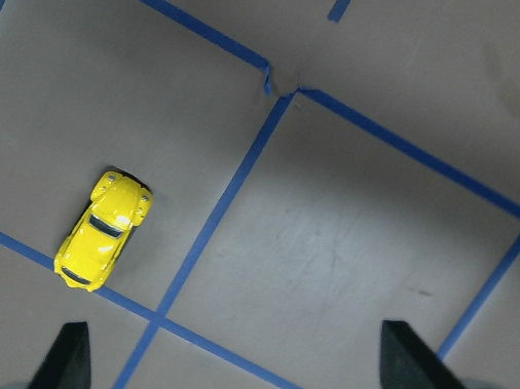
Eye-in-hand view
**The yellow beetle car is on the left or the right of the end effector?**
left

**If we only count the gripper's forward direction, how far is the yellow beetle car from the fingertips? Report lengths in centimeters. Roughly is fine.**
21

